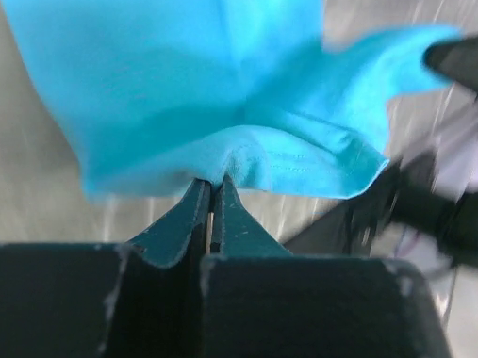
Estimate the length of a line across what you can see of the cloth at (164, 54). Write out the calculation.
Actual size ≈ 20.1 cm
Opposite edges: (21, 54), (422, 54)
Size in the image = 422 - 21 = 401 px
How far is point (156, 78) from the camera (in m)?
0.210
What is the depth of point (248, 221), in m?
0.095
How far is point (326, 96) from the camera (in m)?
0.190
